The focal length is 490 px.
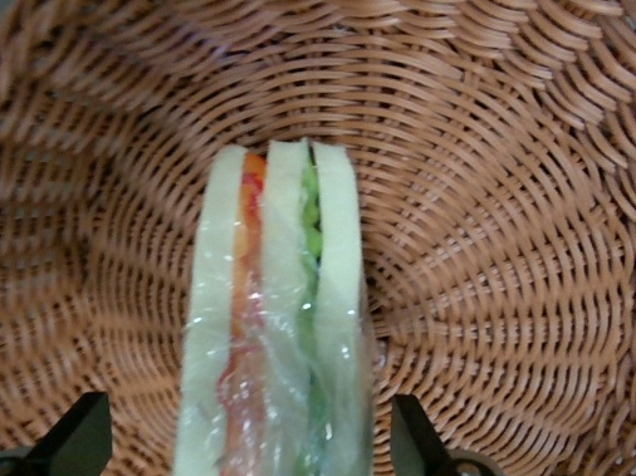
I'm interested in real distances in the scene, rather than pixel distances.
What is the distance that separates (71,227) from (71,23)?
83 mm

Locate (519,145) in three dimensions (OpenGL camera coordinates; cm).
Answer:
(6.9, 3.2, -17.2)

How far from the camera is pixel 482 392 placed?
0.19 meters

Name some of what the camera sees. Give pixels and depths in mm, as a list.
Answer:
- sandwich (274,343): 128 mm

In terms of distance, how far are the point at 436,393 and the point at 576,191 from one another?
0.09 metres

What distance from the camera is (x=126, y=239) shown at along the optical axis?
0.645 feet

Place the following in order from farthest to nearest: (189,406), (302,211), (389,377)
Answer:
(389,377), (302,211), (189,406)

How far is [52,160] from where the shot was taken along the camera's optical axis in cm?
17.2

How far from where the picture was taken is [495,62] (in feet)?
0.54

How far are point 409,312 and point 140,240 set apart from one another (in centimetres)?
11.1

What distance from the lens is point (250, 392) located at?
0.12 metres

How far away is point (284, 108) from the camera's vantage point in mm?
177

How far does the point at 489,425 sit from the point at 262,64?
16.3cm

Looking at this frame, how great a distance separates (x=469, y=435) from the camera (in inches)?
7.75

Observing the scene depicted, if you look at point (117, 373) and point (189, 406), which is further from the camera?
point (117, 373)

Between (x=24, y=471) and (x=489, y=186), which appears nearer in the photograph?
(x=24, y=471)

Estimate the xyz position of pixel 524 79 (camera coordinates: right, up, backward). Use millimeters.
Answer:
(67, 52, -164)

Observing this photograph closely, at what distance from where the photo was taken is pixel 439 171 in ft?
0.58
